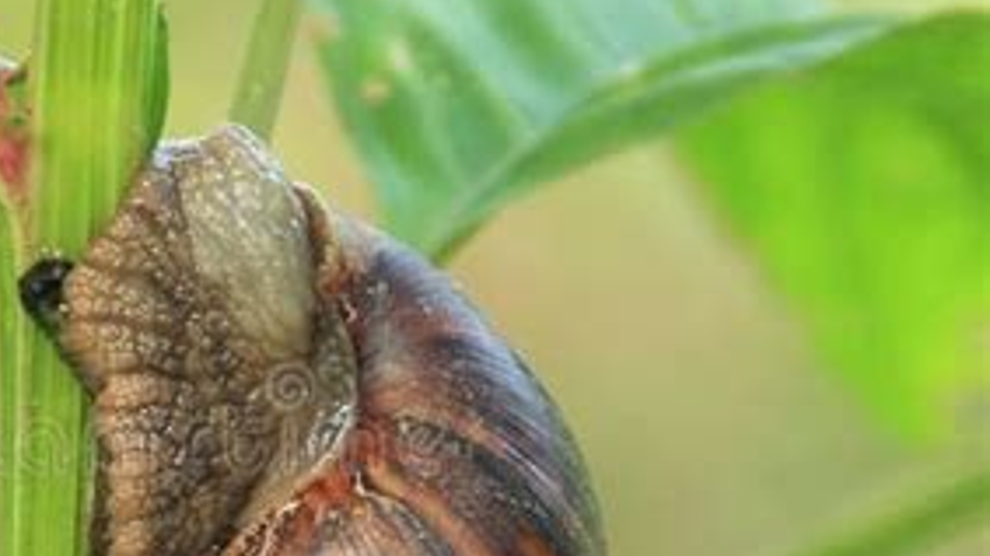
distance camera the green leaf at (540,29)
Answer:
42.4 cm
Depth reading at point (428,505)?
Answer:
38.6 cm
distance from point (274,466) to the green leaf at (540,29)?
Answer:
4.7 cm
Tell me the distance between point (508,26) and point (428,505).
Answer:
5.7 cm
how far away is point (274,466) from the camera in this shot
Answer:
40.6 cm
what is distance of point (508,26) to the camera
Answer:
42.5 cm
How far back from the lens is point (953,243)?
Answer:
44.1 cm
